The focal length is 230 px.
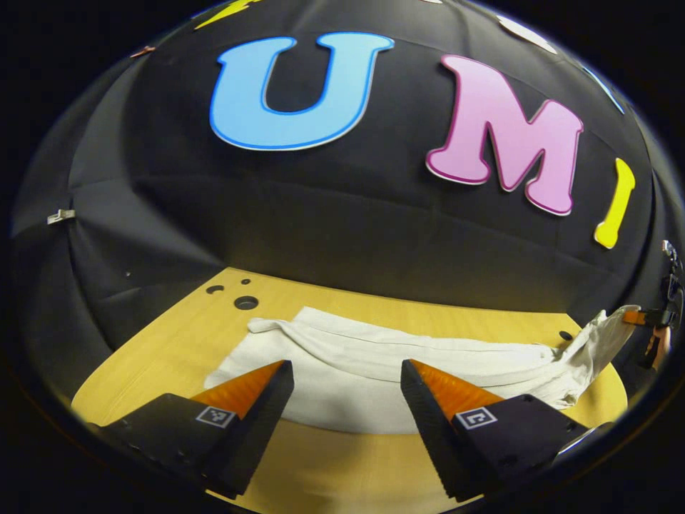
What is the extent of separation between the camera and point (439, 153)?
29.7 centimetres

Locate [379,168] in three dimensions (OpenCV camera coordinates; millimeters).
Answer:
(57, -160, 334)

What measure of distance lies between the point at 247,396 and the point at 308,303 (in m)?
0.385

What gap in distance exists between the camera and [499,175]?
29.6 centimetres

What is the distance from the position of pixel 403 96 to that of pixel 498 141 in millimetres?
173

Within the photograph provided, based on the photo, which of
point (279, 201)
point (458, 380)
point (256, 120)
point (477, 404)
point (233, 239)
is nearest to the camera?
point (477, 404)

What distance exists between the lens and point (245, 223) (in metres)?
0.445

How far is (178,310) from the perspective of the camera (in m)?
0.372

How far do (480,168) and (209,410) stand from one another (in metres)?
0.435

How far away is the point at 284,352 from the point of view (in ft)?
1.035

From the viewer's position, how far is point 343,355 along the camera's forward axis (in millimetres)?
324

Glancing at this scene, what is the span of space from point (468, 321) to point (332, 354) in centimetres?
31.6

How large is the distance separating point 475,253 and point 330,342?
1.093 ft

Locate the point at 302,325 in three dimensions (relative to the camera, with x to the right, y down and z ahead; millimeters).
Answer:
(-73, 139, 389)

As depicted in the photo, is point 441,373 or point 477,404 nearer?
point 477,404

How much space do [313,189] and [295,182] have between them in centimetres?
3.6

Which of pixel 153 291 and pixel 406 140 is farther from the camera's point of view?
pixel 153 291

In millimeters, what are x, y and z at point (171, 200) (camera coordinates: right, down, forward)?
(-411, -155, 420)

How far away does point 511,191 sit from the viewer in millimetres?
307

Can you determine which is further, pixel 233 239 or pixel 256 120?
pixel 233 239

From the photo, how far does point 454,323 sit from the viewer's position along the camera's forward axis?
0.426 metres

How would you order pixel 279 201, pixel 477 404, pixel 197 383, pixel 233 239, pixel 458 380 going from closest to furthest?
pixel 477 404, pixel 458 380, pixel 197 383, pixel 279 201, pixel 233 239

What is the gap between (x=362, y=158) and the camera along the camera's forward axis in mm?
328
